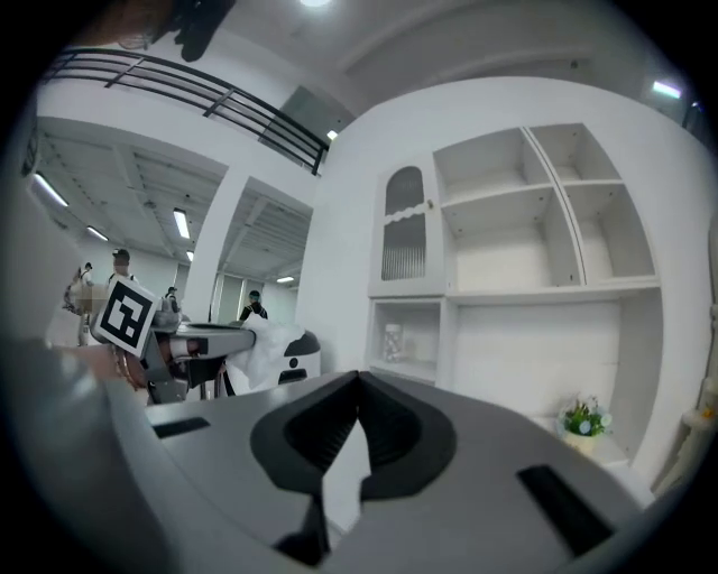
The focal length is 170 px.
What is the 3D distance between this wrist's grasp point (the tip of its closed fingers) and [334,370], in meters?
1.131

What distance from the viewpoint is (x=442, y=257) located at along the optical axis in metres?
0.500

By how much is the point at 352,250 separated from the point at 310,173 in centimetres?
151.5

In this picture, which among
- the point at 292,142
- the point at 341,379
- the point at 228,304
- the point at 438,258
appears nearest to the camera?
the point at 341,379

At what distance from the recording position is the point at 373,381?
92mm

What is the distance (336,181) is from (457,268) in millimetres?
1633

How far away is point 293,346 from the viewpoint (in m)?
0.817

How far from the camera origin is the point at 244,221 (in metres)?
2.511

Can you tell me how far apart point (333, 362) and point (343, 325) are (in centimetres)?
27.8

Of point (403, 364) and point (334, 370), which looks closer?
point (403, 364)

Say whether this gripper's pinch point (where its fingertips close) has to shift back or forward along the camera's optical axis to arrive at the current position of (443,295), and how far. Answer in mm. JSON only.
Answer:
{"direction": "forward", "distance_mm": 379}

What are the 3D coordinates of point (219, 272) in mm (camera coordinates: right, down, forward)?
(-5446, -595, 5356)

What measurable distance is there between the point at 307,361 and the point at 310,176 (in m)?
2.121

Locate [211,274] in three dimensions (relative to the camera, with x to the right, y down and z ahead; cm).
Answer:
(-118.9, -11.4, 108.2)

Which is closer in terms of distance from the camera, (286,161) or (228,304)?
(286,161)

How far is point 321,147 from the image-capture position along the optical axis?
2.260 meters

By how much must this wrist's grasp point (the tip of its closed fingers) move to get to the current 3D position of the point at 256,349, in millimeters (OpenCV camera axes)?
(-145, 35, 107)

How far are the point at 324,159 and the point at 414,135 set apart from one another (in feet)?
5.897

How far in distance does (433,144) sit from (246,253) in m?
4.549

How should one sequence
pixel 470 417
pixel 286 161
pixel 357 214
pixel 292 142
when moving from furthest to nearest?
pixel 292 142 > pixel 286 161 > pixel 357 214 > pixel 470 417

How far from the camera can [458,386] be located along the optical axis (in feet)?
1.931

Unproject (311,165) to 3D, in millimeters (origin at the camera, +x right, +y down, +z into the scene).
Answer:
(-741, -1821, 2123)

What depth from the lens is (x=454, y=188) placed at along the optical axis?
0.754 m

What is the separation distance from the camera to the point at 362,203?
1.250 metres

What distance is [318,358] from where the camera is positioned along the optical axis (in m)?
0.958

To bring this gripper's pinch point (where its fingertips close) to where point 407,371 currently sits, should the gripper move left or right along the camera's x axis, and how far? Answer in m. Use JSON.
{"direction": "right", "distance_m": 0.160}

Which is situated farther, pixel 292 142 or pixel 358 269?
pixel 292 142
